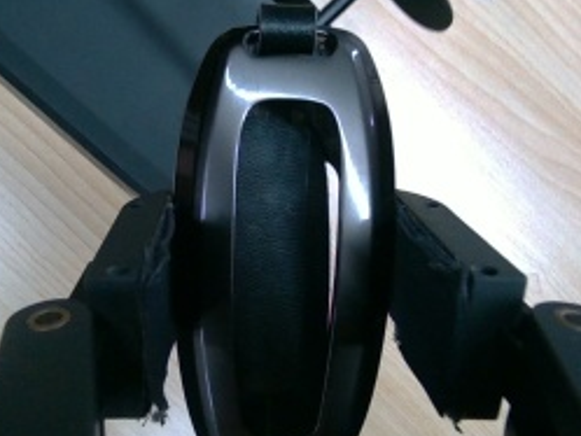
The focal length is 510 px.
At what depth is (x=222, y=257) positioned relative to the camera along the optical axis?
0.092 meters

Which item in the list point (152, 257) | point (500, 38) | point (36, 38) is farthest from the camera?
point (500, 38)

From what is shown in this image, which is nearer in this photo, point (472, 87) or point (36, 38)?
point (36, 38)

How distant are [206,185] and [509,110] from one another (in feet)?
1.004

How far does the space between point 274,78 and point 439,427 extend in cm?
33.8

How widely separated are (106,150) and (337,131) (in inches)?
10.17

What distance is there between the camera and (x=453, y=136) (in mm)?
341

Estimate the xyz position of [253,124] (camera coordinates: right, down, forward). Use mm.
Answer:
(-7, -17, 90)

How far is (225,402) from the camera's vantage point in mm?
96

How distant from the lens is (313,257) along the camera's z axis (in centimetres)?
9.5

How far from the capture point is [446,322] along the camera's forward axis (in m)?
0.078

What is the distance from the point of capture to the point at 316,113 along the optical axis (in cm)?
9.1

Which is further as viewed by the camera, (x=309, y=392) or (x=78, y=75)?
(x=78, y=75)

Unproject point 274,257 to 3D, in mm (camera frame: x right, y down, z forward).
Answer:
(-3, 7, 94)

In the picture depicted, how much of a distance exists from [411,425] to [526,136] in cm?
20.8

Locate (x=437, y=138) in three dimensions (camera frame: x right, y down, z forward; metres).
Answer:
(0.094, -0.052, 0.340)

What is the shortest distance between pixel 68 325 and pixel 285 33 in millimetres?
59

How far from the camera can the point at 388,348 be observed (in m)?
0.351

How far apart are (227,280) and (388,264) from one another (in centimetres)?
3.0

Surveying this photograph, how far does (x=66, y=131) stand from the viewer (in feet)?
1.013

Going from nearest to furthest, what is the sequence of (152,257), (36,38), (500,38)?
(152,257), (36,38), (500,38)

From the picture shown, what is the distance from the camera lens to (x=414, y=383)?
0.356m

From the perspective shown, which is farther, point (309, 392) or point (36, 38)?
point (36, 38)
